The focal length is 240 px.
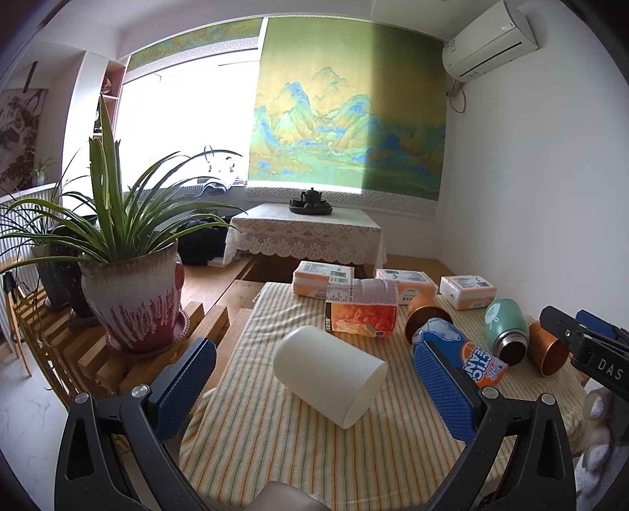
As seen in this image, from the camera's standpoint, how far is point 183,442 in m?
0.157

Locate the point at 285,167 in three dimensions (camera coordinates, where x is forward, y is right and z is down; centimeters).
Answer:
(165.1, -22.5, -73.2)

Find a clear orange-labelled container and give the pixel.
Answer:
[362,313]

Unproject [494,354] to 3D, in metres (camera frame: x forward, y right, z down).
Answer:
(0.273, 0.266, 0.130)

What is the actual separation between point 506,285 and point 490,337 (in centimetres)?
103.0

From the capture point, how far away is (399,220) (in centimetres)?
176.7

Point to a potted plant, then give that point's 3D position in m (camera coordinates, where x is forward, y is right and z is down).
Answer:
(134, 291), at (0.219, -0.209, 0.027)

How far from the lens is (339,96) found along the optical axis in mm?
1433

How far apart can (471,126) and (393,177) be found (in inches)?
29.28

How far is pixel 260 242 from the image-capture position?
1.131 m

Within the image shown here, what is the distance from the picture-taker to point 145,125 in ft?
6.553

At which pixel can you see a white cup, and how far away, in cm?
[329, 379], 18.9 cm

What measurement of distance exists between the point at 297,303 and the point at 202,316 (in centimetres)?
18.9

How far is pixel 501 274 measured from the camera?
1.053 meters

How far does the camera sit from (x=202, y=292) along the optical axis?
1.039 m

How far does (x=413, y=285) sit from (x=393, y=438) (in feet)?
1.014

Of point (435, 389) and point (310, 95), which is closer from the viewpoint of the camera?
point (435, 389)

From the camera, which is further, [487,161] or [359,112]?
[359,112]

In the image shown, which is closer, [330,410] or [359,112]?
[330,410]

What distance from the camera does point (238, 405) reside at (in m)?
0.213
